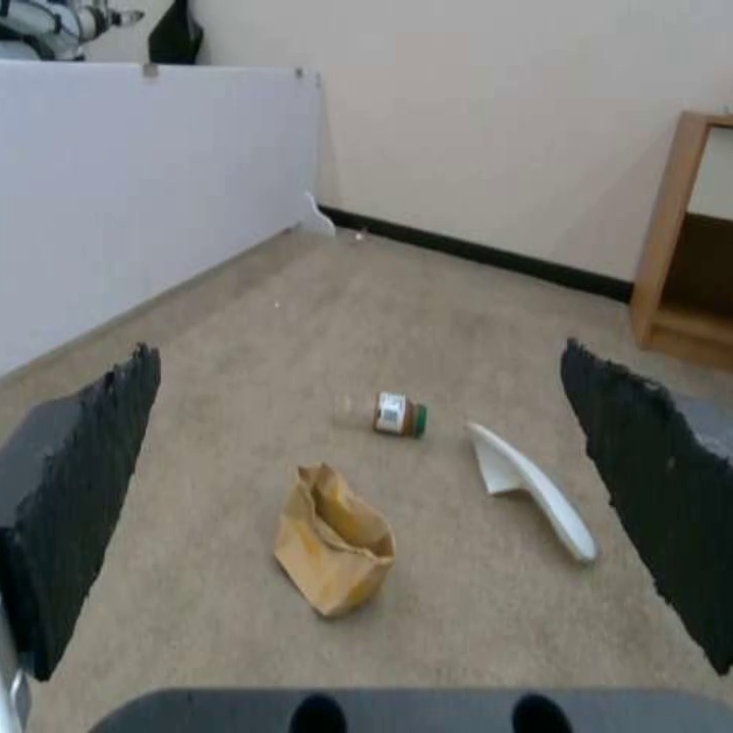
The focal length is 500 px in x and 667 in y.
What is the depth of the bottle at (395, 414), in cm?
88.7
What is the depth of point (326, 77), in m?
1.785
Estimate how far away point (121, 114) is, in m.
1.030
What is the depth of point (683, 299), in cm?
141.9
